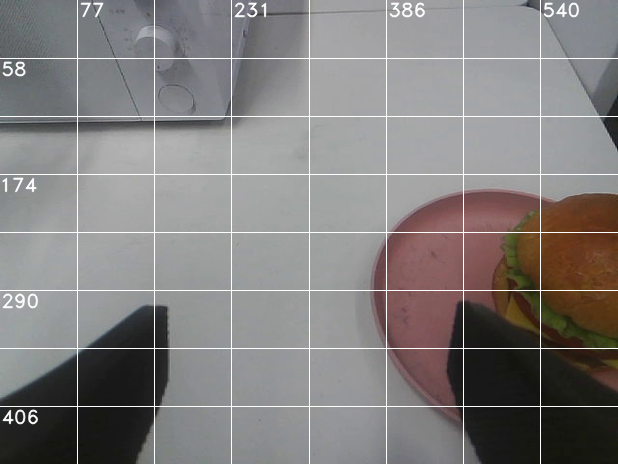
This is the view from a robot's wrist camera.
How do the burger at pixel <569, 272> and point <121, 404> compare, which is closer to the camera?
Point <121, 404>.
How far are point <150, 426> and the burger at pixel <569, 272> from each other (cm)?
23.8 centimetres.
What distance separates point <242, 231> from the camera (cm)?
44.2 centimetres.
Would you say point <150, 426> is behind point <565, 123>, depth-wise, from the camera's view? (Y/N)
N.
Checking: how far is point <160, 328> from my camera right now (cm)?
11.3 centimetres.
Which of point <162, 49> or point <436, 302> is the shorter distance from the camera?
Point <436, 302>.
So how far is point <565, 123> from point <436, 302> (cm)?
27.4 centimetres.
